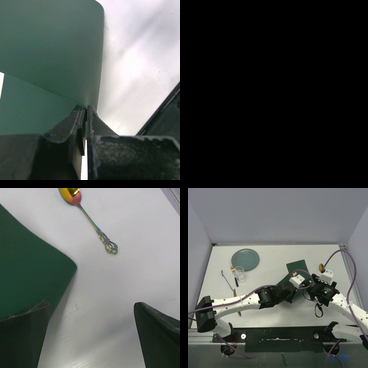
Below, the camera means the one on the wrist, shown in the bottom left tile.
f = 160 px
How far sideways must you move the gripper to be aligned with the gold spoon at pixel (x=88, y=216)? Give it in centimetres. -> left: 1.3 cm
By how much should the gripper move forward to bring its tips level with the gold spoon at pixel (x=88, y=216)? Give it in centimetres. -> around 25.5 cm
